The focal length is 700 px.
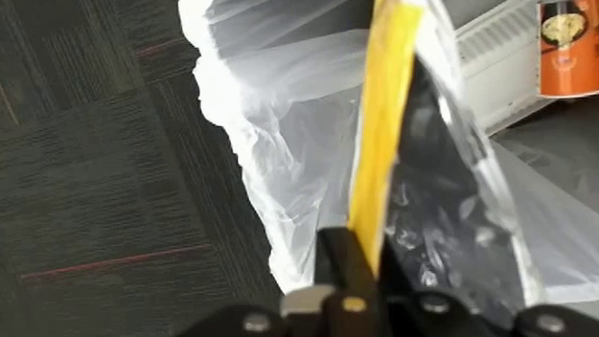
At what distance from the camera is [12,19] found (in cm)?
161.3

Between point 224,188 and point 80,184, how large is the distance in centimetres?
41.1

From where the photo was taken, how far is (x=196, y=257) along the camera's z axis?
5.694 feet

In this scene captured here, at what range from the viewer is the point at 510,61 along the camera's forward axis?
939 millimetres

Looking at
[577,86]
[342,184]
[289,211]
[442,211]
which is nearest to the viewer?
[442,211]

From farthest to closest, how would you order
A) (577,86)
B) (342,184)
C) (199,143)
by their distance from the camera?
(199,143)
(577,86)
(342,184)

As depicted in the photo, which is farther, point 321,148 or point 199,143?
point 199,143

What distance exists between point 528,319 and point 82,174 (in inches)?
67.66

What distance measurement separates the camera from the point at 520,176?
772mm

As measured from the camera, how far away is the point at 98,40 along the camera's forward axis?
156.4 centimetres

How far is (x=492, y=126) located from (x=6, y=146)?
1296 millimetres

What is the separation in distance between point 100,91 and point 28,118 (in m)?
0.245

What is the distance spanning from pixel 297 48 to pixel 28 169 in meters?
1.252

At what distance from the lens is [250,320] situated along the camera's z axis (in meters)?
0.118

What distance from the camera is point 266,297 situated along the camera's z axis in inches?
67.62

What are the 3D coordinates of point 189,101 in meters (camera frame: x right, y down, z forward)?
(-0.247, -0.150, 1.555)

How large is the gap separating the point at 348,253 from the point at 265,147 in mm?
543

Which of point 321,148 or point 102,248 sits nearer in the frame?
point 321,148

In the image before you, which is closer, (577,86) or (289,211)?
(289,211)

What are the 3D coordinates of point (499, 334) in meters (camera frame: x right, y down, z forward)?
(0.035, 0.030, 0.129)

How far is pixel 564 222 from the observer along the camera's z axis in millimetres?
698

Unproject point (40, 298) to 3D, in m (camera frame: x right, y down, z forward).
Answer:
(-0.762, 0.382, 1.988)

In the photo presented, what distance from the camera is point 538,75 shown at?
924 mm
